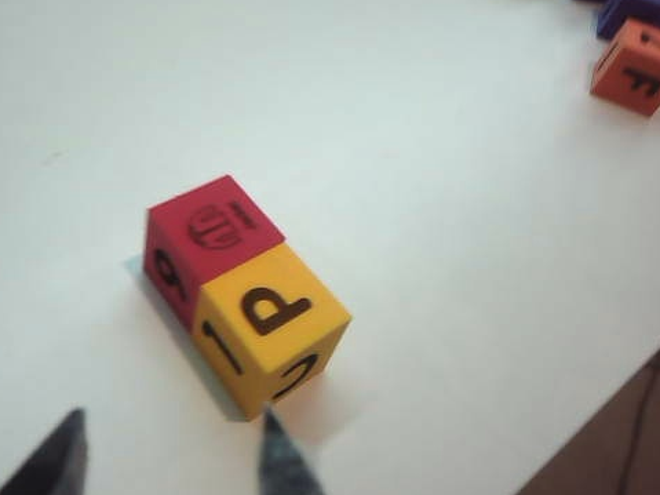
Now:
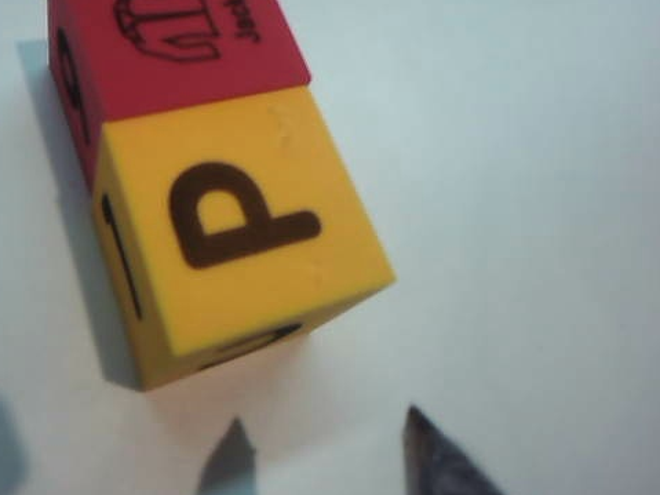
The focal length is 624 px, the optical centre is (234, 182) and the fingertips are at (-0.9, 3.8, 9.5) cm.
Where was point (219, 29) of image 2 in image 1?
[237, 228]
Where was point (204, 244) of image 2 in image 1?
[263, 324]
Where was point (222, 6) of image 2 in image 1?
[234, 216]
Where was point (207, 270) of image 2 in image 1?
[268, 335]
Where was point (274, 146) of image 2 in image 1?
[279, 273]
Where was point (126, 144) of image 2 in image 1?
[215, 290]
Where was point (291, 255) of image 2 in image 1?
[302, 319]
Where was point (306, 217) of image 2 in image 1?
[303, 301]
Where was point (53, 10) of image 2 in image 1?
[150, 242]
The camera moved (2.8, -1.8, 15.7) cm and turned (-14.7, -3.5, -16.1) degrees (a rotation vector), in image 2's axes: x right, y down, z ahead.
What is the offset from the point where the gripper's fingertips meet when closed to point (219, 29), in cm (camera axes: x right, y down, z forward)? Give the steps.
Match in image 1: (237, 228)
Lens distortion: small
With the camera's turn undone = (237, 228) rotated by (14.7, 3.5, 16.1) degrees = (285, 73)
Parallax in x = 285 - 219 = 66 px
Pixels from centre = 285 - 234 = 51 px
Depth = (focal length * move right - pixels from centre * move ahead) / parallax = (624 * 2.8 - 51 * 15.7) / 66 = (1747.2 - 800.7) / 66 = 946.5 / 66 = 14.3 cm
Right of the camera = (x - centre x) * depth / focal length = (219 - 234) * 14.3 / 624 = -0.3 cm
Down from the camera = (y - centre y) * depth / focal length = (29 - 182) * 14.3 / 624 = -3.5 cm
From the fingertips = (right, down, depth) - fingertips = (-0.3, -3.5, 14.3) - (-0.9, 3.8, 9.5) = (0.6, -7.3, 4.8) cm
Between the fingers? no
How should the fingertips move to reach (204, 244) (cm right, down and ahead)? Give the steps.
Match in image 1: (263, 324)
Lens distortion: small
With the camera's turn undone = (263, 324) rotated by (14.7, 3.5, 16.1) degrees = (282, 171)
Parallax in x = 282 - 204 = 78 px
Pixels from centre = 282 - 234 = 48 px
Depth = (focal length * move right - pixels from centre * move ahead) / parallax = (624 * 2.8 - 48 * 15.7) / 78 = (1747.2 - 753.6) / 78 = 993.6 / 78 = 12.7 cm
Right of the camera = (x - centre x) * depth / focal length = (204 - 234) * 12.7 / 624 = -0.6 cm
Down from the camera = (y - centre y) * depth / focal length = (244 - 182) * 12.7 / 624 = 1.3 cm
From the fingertips = (right, down, depth) - fingertips = (-0.6, 1.3, 12.7) - (-0.9, 3.8, 9.5) = (0.3, -2.5, 3.2) cm
Between the fingers? no
